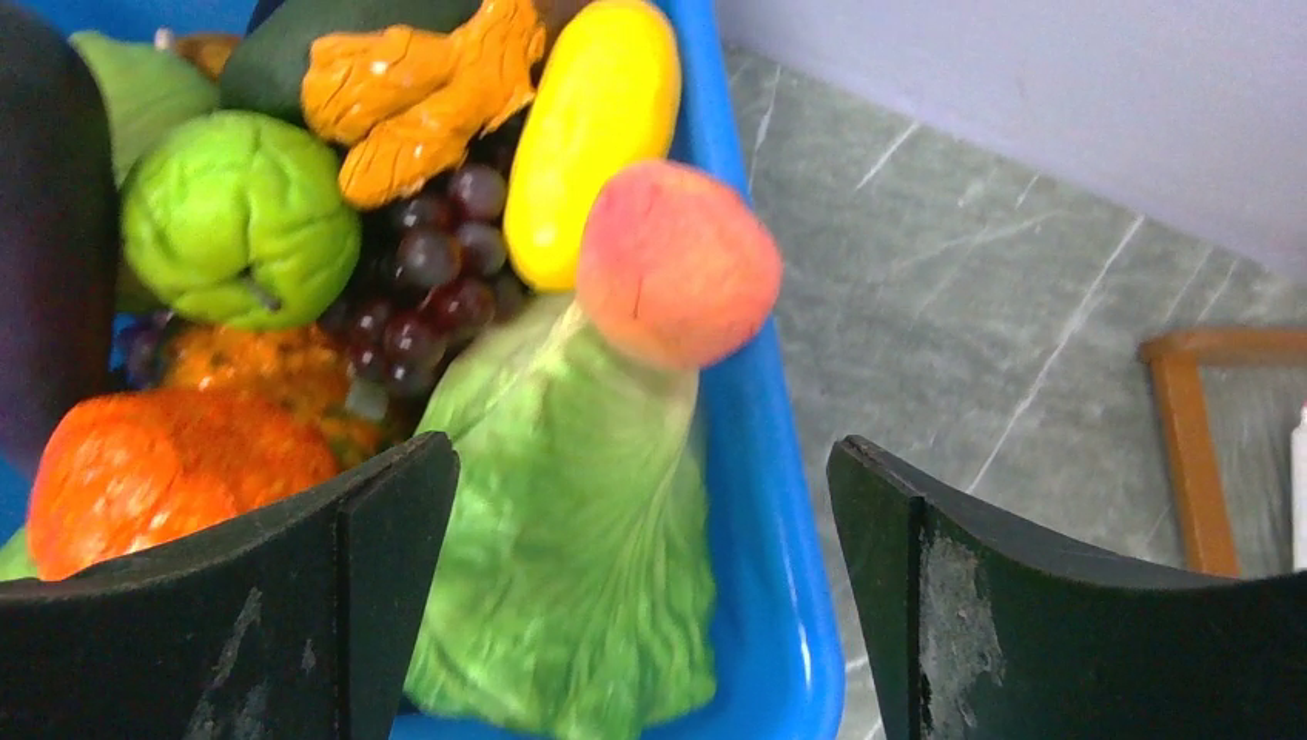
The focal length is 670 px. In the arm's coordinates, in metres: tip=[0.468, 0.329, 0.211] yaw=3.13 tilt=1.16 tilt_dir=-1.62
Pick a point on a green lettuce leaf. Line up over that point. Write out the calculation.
Green lettuce leaf: pixel (564, 651)
Going straight down, the gripper lands at: (633, 482)
Error right in the image ≈ -0.018 m
Error up in the image ≈ -0.048 m
Image right, in the arm's axes = (cos(yaw), sin(yaw)) = (cos(3.13), sin(3.13)) = (-1.000, 0.012)
Image up, in the arm's axes = (-sin(yaw), cos(yaw)) = (-0.012, -1.000)
Move = error right · image right + error up · image up = -0.018 · (-1.000, 0.012) + (-0.048) · (-0.012, -1.000) = (0.019, 0.048) m
New position = tip + move = (0.468, 0.329) + (0.019, 0.048) = (0.487, 0.377) m
Length of the move = √(0.019² + 0.048²) = 0.052 m
Lined up already (within 0.02 m)? 0.052 ≥ 0.02, so no
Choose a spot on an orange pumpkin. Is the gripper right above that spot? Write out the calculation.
Orange pumpkin: pixel (170, 458)
Going straight down, the gripper lands at: (633, 482)
Error right in the image ≈ -0.124 m
Error up in the image ≈ 0.003 m
Image right, in the arm's axes = (cos(yaw), sin(yaw)) = (cos(3.13), sin(3.13)) = (-1.000, 0.012)
Image up, in the arm's axes = (-sin(yaw), cos(yaw)) = (-0.012, -1.000)
Move = error right · image right + error up · image up = -0.124 · (-1.000, 0.012) + 0.003 · (-0.012, -1.000) = (0.124, -0.004) m
New position = tip + move = (0.468, 0.329) + (0.124, -0.004) = (0.592, 0.325) m
Length of the move = √(0.124² + (-0.004)²) = 0.124 m
Lined up (within 0.02 m)? 0.124 ≥ 0.02, so no
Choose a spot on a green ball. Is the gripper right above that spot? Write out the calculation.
Green ball: pixel (242, 230)
Going straight down, the gripper lands at: (633, 482)
Error right in the image ≈ -0.116 m
Error up in the image ≈ 0.069 m
Image right, in the arm's axes = (cos(yaw), sin(yaw)) = (cos(3.13), sin(3.13)) = (-1.000, 0.012)
Image up, in the arm's axes = (-sin(yaw), cos(yaw)) = (-0.012, -1.000)
Move = error right · image right + error up · image up = -0.116 · (-1.000, 0.012) + 0.069 · (-0.012, -1.000) = (0.115, -0.070) m
New position = tip + move = (0.468, 0.329) + (0.115, -0.070) = (0.583, 0.259) m
Length of the move = √(0.115² + (-0.070)²) = 0.135 m
Lined up (within 0.02 m)? 0.135 ≥ 0.02, so no
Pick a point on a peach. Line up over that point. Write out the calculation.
Peach: pixel (678, 270)
Going straight down, the gripper lands at: (633, 482)
Error right in the image ≈ 0.012 m
Error up in the image ≈ 0.056 m
Image right, in the arm's axes = (cos(yaw), sin(yaw)) = (cos(3.13), sin(3.13)) = (-1.000, 0.012)
Image up, in the arm's axes = (-sin(yaw), cos(yaw)) = (-0.012, -1.000)
Move = error right · image right + error up · image up = 0.012 · (-1.000, 0.012) + 0.056 · (-0.012, -1.000) = (-0.013, -0.056) m
New position = tip + move = (0.468, 0.329) + (-0.013, -0.056) = (0.455, 0.273) m
Length of the move = √((-0.013)² + (-0.056)²) = 0.057 m
Lined up already (within 0.02 m)? 0.057 ≥ 0.02, so no
